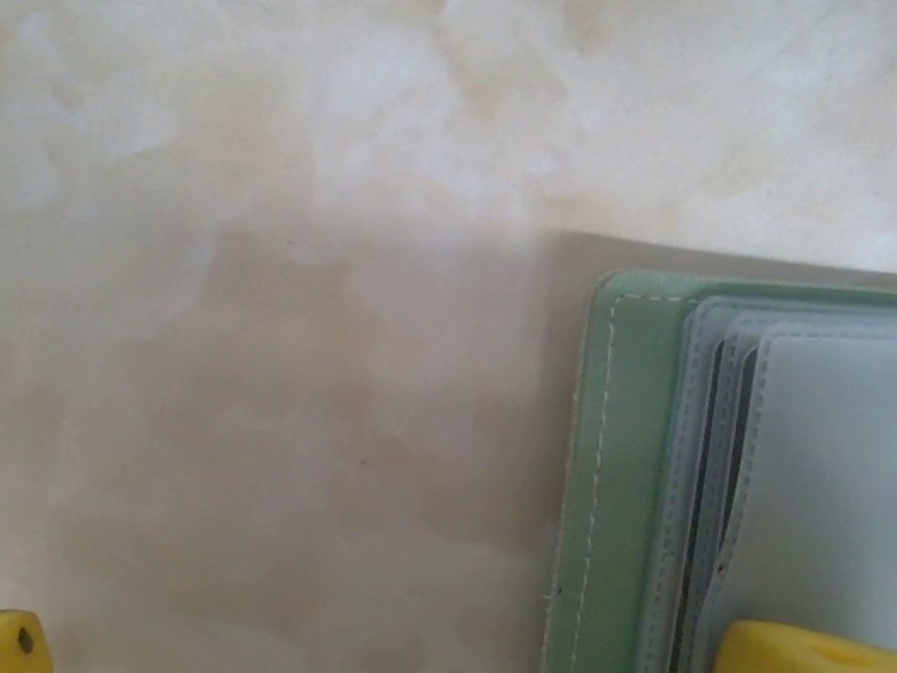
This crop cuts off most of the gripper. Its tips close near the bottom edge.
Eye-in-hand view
Could you tell me the side and height adjustment to line the gripper up with the sage-green folding wallet at 606,583? [inches] Answer: Right: 1.2 inches / up: 0.4 inches
I'd like the distance from the camera to the sage-green folding wallet at 606,583. [inches] Answer: 3.6 inches
